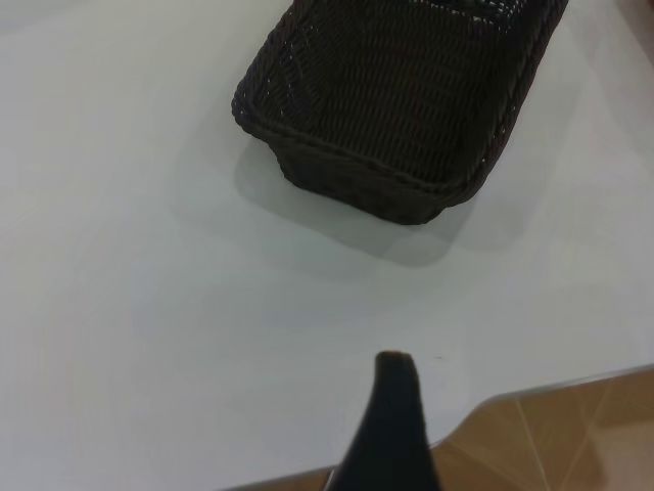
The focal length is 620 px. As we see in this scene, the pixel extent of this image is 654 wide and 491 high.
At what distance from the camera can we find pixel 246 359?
1.597 ft

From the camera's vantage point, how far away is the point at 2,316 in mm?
505

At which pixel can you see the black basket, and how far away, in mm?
(400, 101), 589 mm

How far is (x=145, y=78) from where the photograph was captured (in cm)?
61.6

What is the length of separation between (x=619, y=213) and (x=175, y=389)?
0.397 metres

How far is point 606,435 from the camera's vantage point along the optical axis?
1.322m

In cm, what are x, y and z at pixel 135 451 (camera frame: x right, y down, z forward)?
(-14.4, 14.4, 45.7)

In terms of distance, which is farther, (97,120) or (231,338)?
(97,120)

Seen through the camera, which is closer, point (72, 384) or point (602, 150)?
point (72, 384)

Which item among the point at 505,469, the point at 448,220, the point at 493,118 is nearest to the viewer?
the point at 493,118

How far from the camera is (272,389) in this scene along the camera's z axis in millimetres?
476

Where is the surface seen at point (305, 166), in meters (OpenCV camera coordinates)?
(-0.023, -0.069, 0.496)

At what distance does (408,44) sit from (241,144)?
19.5cm

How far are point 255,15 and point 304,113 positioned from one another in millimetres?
165

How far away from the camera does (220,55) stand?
2.063 ft

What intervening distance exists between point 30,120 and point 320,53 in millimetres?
280

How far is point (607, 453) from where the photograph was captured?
4.275 ft

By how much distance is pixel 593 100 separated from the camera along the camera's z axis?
599mm
